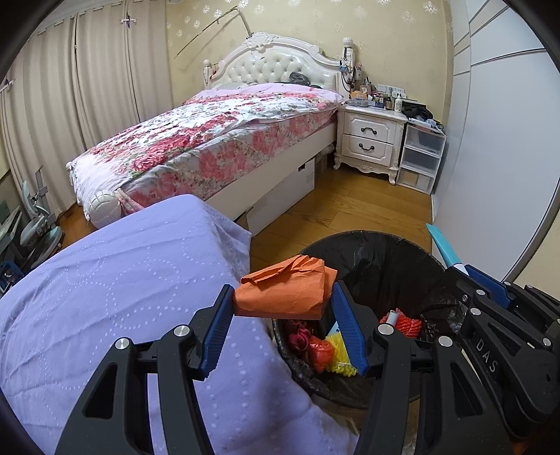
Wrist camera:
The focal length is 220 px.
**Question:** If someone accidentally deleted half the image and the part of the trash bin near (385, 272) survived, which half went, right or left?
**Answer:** left

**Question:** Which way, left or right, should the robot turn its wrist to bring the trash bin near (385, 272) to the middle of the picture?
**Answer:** right

